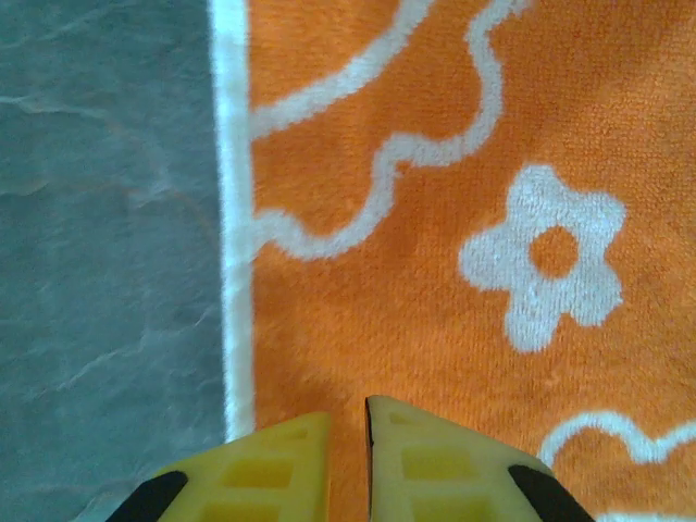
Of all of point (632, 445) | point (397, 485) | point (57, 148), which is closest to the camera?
point (397, 485)

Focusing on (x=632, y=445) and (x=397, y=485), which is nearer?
(x=397, y=485)

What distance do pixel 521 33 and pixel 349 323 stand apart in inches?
3.49

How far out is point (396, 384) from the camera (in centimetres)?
11.9

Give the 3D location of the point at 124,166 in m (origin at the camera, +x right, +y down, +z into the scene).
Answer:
(-0.053, -0.023, 0.104)

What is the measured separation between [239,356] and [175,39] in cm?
8.0

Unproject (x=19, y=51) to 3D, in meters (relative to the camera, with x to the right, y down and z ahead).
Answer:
(-0.074, -0.048, 0.097)

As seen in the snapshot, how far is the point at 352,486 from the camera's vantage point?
122mm

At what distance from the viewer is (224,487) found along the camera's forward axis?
62 millimetres

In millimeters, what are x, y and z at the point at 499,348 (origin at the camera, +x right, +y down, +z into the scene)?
(44, 24, 120)

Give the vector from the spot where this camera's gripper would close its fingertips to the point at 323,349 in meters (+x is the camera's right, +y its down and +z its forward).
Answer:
(-0.006, -0.011, 0.022)

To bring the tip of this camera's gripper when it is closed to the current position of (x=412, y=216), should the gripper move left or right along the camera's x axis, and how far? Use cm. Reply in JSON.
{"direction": "right", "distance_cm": 1.7}

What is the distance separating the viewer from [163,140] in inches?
4.11

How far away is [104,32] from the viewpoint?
9.9cm

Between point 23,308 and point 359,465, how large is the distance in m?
0.10

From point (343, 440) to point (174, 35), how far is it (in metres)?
0.11

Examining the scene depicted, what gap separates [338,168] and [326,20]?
0.119ft

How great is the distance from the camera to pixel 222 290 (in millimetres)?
111

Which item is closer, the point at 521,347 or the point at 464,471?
the point at 464,471

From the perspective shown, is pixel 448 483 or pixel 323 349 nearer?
pixel 448 483

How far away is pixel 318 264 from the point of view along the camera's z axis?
0.370ft

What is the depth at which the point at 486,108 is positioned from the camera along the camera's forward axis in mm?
108

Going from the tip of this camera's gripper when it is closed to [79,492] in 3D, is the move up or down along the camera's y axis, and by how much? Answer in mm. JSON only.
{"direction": "down", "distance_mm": 27}

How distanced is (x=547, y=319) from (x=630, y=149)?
0.05 meters

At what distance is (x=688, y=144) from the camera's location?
118mm

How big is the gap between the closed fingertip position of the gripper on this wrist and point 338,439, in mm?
30

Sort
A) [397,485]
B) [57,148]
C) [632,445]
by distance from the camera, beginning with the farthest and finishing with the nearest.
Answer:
[632,445] > [57,148] > [397,485]
